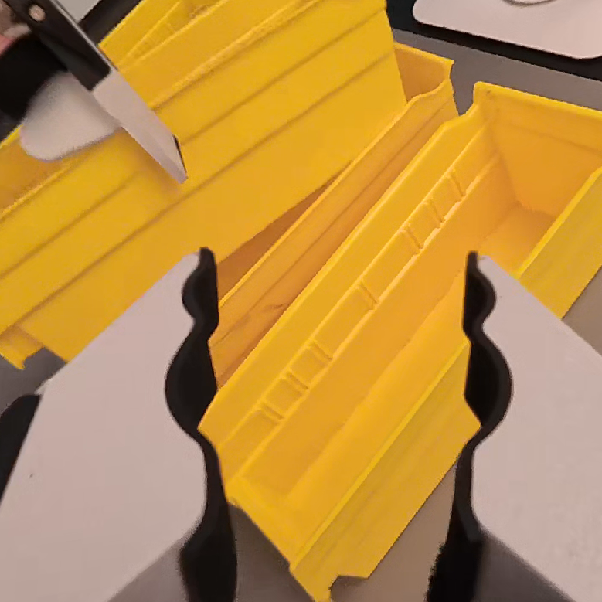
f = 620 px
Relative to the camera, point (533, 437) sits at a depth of 8.1 cm.
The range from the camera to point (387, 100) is 39.0 cm.
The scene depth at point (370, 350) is 40.8 cm.
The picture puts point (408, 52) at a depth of 42.4 cm.
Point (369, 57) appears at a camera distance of 36.8 cm.
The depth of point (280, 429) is 38.6 cm.
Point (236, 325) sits 40.2 cm from the camera.
